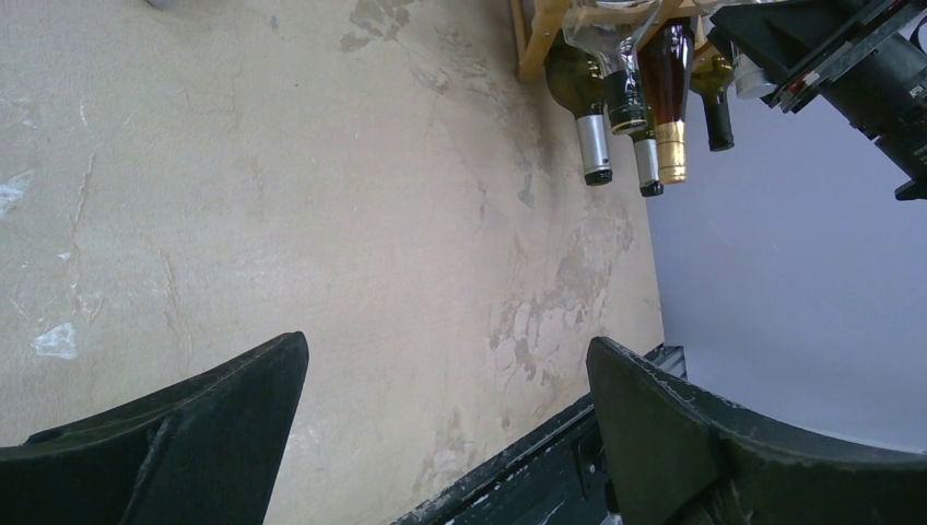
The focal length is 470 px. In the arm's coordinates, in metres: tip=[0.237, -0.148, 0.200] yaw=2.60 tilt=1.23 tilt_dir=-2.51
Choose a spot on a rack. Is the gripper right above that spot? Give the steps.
Rack: pixel (536, 35)
Spot straight below the gripper: (214, 350)
Offset right in the image ≈ 0.218 m
Offset up in the image ≈ 0.293 m
Image right, in the arm's axes = (cos(yaw), sin(yaw)) = (cos(2.60), sin(2.60)) = (-0.857, 0.516)
Image up, in the arm's axes = (-sin(yaw), cos(yaw)) = (-0.516, -0.857)
Move = offset right × image right + offset up × image up = 0.218 × (-0.857, 0.516) + 0.293 × (-0.516, -0.857) = (-0.338, -0.139) m
Target = tip + move = (0.237, -0.148) + (-0.338, -0.139) = (-0.101, -0.287) m
Length of the move = √((-0.338)² + (-0.139)²) = 0.365 m
Lined up (within 0.02 m)? 0.365 ≥ 0.02, so no
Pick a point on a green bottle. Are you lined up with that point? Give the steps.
Green bottle: pixel (571, 66)
Spot straight below the gripper: (214, 350)
Offset right in the image ≈ 0.264 m
Offset up in the image ≈ 0.281 m
Image right, in the arm's axes = (cos(yaw), sin(yaw)) = (cos(2.60), sin(2.60)) = (-0.857, 0.516)
Image up, in the arm's axes = (-sin(yaw), cos(yaw)) = (-0.516, -0.857)
Move = offset right × image right + offset up × image up = 0.264 × (-0.857, 0.516) + 0.281 × (-0.516, -0.857) = (-0.371, -0.105) m
Target = tip + move = (0.237, -0.148) + (-0.371, -0.105) = (-0.134, -0.253) m
Length of the move = √((-0.371)² + (-0.105)²) = 0.386 m
Lined up (within 0.02 m)? 0.386 ≥ 0.02, so no
